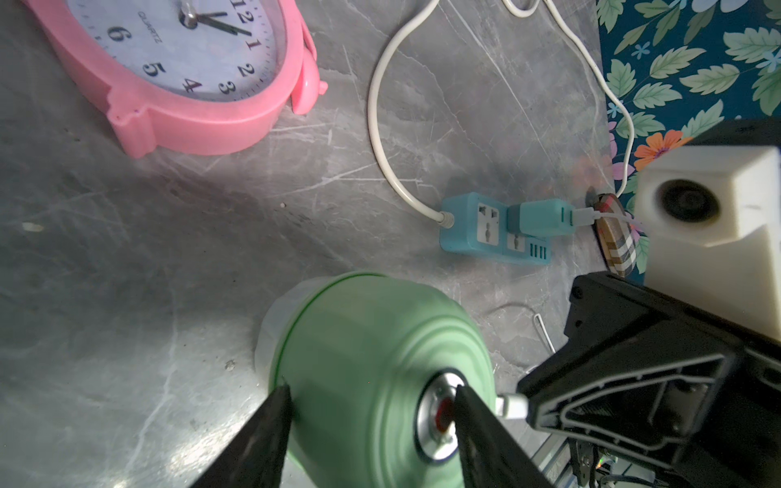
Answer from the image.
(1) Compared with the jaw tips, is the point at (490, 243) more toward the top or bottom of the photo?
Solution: top
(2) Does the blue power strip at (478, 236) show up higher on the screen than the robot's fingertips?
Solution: yes
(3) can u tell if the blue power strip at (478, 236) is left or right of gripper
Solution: right
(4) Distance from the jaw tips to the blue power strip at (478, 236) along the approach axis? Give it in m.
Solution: 0.162
